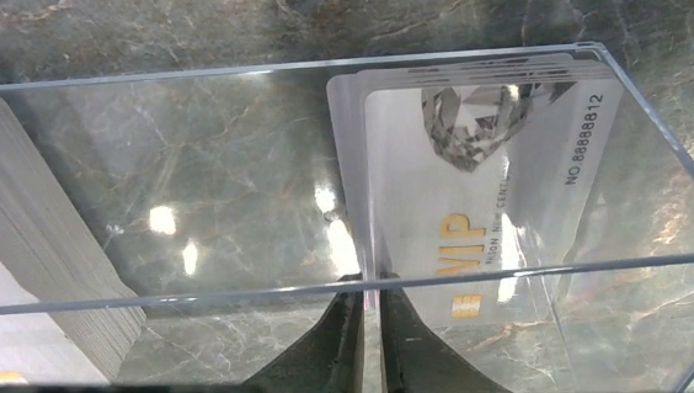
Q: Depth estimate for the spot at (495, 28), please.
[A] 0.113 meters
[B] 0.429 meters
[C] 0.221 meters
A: [A]
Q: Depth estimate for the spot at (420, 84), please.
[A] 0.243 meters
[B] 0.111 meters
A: [B]
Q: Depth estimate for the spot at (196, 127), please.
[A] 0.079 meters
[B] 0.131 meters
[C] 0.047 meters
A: [B]
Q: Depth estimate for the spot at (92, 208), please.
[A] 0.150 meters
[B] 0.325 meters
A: [A]
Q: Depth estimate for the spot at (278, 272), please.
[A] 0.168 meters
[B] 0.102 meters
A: [A]
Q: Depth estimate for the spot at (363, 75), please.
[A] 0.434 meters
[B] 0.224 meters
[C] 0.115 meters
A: [C]
